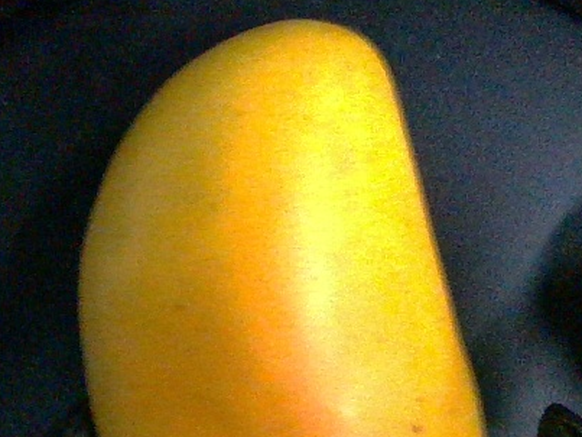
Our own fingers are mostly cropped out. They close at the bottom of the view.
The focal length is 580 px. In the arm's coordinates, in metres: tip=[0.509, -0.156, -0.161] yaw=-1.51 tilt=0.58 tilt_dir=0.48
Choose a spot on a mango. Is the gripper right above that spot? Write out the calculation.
Mango: at (275, 314)
Where the gripper would land: (320, 421)
Gap right in the image ≈ -0.001 m
Gap up in the image ≈ 0.019 m
Image right, in the arm's axes = (cos(yaw), sin(yaw)) = (cos(-1.51), sin(-1.51)) = (0.061, -0.998)
Image up, in the arm's axes = (-sin(yaw), cos(yaw)) = (0.998, 0.061)
Move = gap right × image right + gap up × image up = -0.001 × (0.061, -0.998) + 0.019 × (0.998, 0.061) = (0.019, 0.002) m
Goal = tip + move = (0.509, -0.156) + (0.019, 0.002) = (0.528, -0.154) m
Length of the move = √(0.019² + 0.002²) = 0.019 m
Lined up (within 0.02 m)? 0.019 < 0.02, so yes
